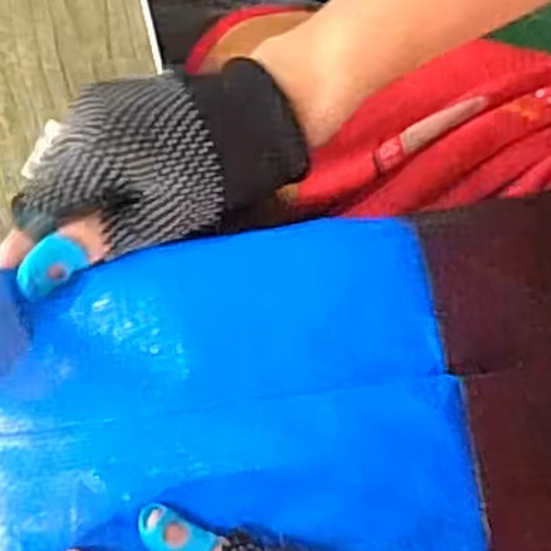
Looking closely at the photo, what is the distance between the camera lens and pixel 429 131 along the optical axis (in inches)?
18.39

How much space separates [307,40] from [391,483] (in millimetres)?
175

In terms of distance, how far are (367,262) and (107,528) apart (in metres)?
0.14

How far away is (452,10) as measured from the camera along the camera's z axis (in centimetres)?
36.8

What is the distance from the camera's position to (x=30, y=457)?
0.32m

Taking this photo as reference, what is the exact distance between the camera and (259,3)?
1.639ft

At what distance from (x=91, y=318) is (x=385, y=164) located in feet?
0.65

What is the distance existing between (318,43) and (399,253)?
93 millimetres

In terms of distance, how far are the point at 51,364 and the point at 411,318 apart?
0.13m

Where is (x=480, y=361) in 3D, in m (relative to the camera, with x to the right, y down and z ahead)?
(0.079, 0.033, 0.362)

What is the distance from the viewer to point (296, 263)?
1.110 feet

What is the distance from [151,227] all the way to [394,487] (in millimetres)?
128

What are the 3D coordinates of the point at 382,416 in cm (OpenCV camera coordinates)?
(3.7, 4.9, 32.5)

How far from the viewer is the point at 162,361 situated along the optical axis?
325 millimetres

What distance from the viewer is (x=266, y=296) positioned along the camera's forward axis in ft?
1.10

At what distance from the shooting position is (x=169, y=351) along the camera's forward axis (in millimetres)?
327

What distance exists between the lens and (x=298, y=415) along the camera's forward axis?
0.32m

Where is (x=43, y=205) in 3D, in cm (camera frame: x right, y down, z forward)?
(-8.6, -2.6, 33.0)
